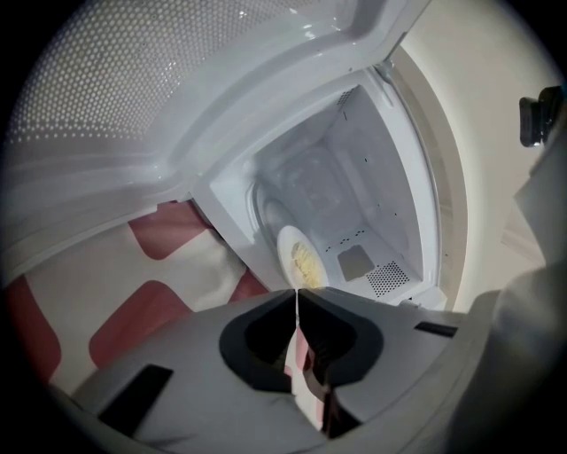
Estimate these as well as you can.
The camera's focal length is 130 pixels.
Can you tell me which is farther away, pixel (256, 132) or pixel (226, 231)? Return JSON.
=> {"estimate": "pixel (226, 231)"}
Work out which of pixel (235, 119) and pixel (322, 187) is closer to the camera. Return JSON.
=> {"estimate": "pixel (235, 119)"}
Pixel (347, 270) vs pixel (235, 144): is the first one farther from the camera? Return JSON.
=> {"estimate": true}
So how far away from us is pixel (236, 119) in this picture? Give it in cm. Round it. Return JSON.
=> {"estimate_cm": 7}
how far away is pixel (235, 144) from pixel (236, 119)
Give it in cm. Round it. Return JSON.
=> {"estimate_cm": 3}
